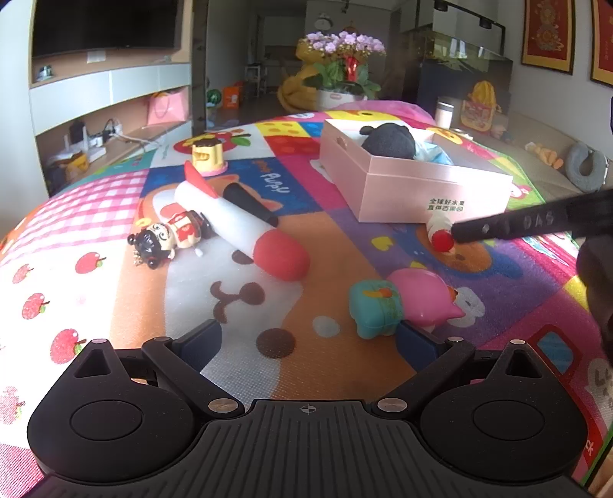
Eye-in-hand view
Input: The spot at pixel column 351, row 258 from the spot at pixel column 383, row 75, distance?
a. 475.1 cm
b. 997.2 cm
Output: a. 475.1 cm
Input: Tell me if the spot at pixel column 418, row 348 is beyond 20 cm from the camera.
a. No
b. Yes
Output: a. No
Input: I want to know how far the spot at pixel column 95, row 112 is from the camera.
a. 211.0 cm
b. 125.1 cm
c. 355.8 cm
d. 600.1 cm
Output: b. 125.1 cm
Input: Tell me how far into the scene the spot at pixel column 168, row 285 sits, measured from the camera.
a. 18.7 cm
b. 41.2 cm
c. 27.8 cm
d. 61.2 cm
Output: a. 18.7 cm
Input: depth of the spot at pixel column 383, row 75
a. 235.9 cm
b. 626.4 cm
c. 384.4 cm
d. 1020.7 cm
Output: c. 384.4 cm
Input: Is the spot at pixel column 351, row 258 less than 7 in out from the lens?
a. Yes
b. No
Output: b. No
